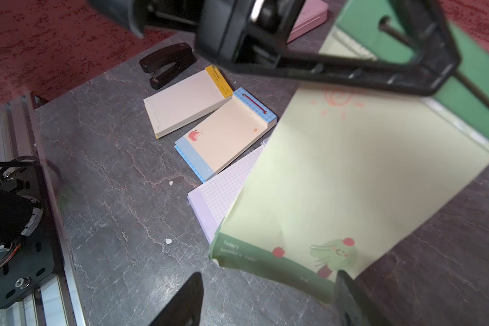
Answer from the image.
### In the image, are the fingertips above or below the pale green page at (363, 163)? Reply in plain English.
The fingertips appear below the pale green page at (363, 163) in the image.

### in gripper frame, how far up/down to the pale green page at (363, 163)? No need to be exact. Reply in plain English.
The up/down move of the end effector in its own frame that lines it up with the pale green page at (363, 163) is 2 inches up.

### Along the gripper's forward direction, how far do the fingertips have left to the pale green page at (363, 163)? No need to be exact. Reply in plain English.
The pale green page at (363, 163) is 1 inch ahead.

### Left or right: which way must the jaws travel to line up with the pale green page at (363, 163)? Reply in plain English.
Right for the pale green page at (363, 163).

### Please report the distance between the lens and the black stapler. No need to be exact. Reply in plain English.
I'd estimate 16 inches.

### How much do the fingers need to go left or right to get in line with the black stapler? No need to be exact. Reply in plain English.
Roughly 7 inches left.

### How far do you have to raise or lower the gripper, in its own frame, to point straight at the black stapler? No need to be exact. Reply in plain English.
Nudge it 4 inches up.

